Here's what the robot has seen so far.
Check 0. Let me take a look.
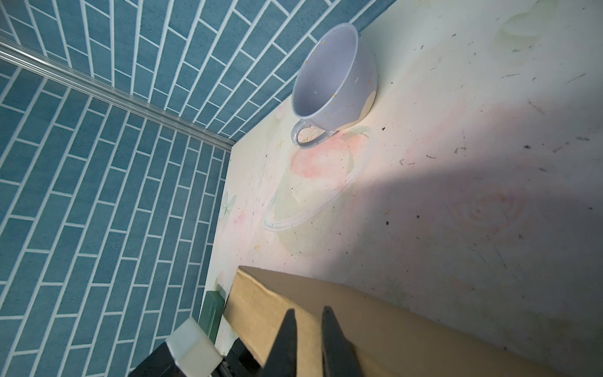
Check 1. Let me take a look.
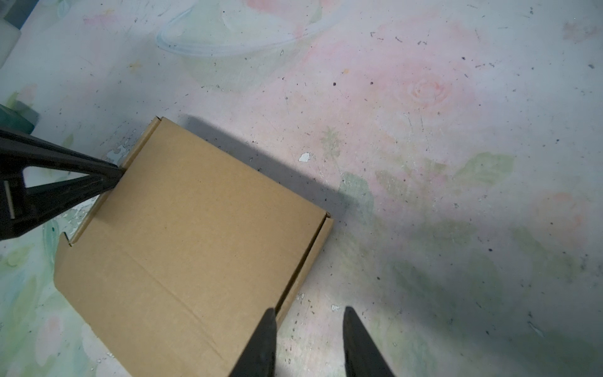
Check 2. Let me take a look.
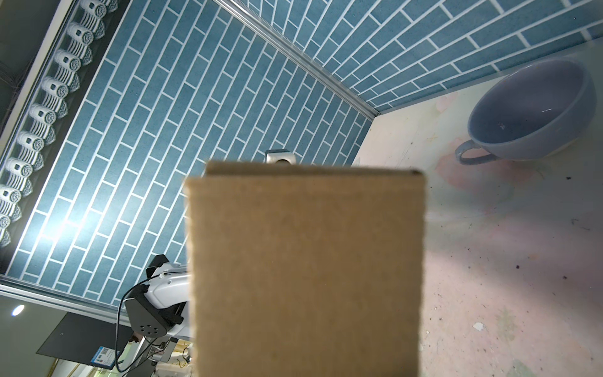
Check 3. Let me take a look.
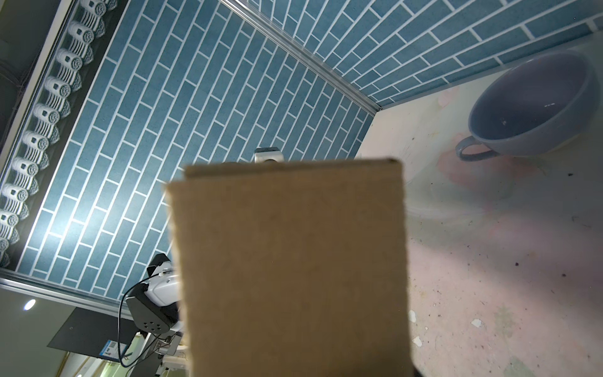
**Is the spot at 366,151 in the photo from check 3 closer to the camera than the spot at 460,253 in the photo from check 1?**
No.

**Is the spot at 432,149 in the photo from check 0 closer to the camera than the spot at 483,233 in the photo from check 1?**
No.

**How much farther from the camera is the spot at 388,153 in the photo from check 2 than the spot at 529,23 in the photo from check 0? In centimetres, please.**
44.8 centimetres.

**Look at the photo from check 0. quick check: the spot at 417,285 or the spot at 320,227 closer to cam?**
The spot at 417,285.

